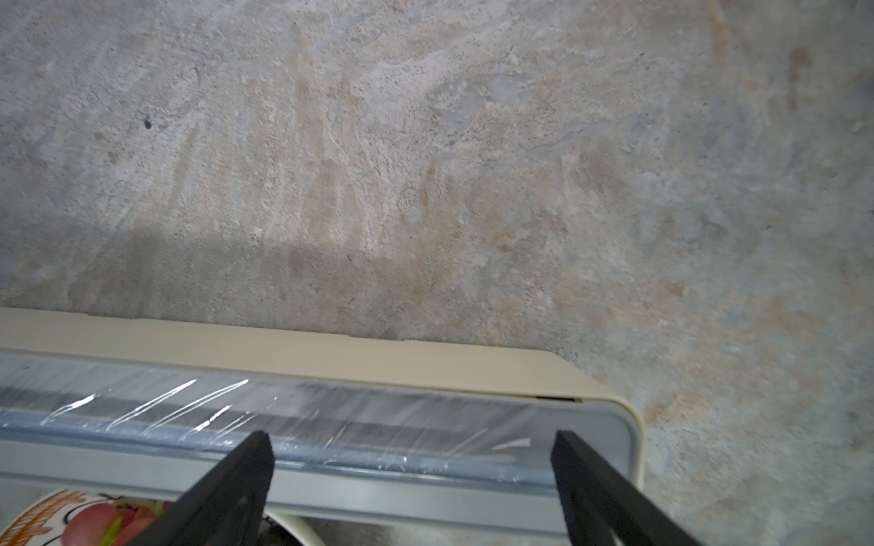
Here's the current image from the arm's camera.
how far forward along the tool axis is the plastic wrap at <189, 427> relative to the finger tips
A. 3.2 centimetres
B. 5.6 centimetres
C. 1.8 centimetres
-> C.
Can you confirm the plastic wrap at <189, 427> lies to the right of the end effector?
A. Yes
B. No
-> B.
